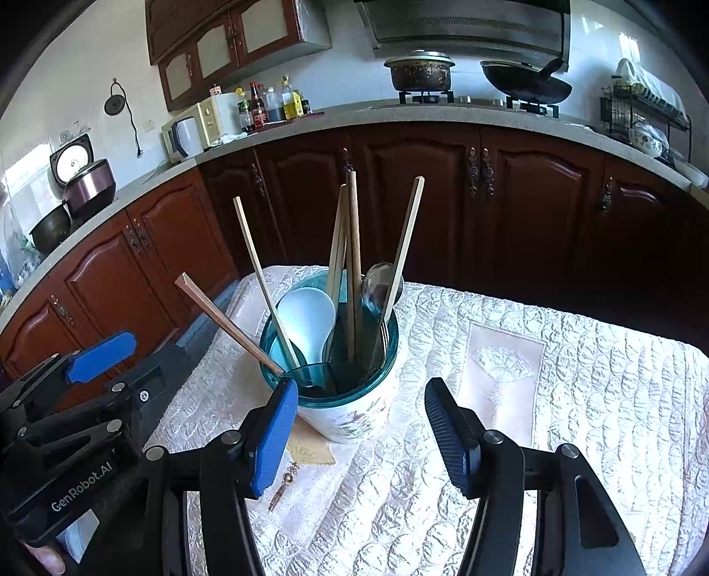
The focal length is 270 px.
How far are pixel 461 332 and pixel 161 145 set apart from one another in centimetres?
183.0

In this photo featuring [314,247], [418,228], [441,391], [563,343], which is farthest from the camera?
[314,247]

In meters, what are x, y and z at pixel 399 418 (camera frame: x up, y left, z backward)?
(-0.116, -0.045, -0.279)

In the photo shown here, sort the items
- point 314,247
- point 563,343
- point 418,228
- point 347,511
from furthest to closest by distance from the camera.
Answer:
point 314,247 → point 418,228 → point 563,343 → point 347,511

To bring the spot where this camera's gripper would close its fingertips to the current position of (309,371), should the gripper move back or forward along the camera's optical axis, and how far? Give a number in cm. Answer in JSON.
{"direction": "forward", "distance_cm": 11.6}

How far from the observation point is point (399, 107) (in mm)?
594

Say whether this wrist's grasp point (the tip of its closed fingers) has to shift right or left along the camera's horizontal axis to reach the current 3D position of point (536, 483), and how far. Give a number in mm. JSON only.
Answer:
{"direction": "right", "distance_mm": 56}

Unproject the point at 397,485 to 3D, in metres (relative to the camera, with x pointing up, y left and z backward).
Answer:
(-0.168, -0.039, -0.222)

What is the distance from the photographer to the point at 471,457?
0.069 meters

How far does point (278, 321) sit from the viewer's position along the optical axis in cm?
23.4

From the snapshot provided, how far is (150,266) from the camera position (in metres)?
0.891

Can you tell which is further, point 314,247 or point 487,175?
point 314,247

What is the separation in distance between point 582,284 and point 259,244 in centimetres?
133.3

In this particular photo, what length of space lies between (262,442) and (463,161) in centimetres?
80.8

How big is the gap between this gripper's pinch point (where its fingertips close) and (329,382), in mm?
123

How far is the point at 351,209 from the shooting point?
8.52 inches

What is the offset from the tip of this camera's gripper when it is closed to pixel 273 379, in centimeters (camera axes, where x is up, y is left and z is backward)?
(-1.8, 6.8, -7.7)

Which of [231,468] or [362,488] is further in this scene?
[362,488]

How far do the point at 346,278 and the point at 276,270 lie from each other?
0.228m

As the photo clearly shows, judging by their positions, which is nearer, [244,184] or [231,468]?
[231,468]

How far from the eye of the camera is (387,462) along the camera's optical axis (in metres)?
0.242

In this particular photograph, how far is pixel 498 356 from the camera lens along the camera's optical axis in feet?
0.948

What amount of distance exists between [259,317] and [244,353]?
0.186 feet

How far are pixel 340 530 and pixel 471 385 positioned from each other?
208 millimetres

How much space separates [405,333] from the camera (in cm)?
33.5

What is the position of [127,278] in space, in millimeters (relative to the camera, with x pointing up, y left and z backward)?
(130, 915, -798)

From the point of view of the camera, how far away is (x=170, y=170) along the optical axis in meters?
0.853
